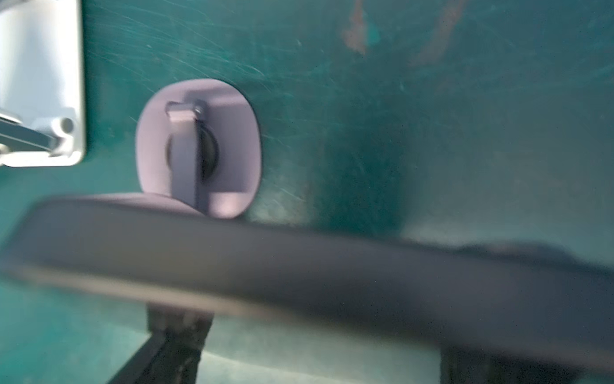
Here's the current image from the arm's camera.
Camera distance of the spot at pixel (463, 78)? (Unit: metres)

Measured from the camera, the spot at pixel (463, 78) is 0.15 m away.

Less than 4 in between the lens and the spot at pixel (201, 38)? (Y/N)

N.

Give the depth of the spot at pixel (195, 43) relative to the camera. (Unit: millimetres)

From the viewpoint of this photo, the spot at pixel (195, 43) is 170 mm away.

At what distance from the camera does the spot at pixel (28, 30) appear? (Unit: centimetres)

The spot at pixel (28, 30) has a depth from the camera of 18 cm.

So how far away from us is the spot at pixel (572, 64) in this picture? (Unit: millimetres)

The camera is separated from the spot at pixel (572, 64) by 139 mm.

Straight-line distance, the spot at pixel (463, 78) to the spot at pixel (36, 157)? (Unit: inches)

The estimated distance from the spot at pixel (36, 157) to the spot at pixel (463, 78) is 10 in.

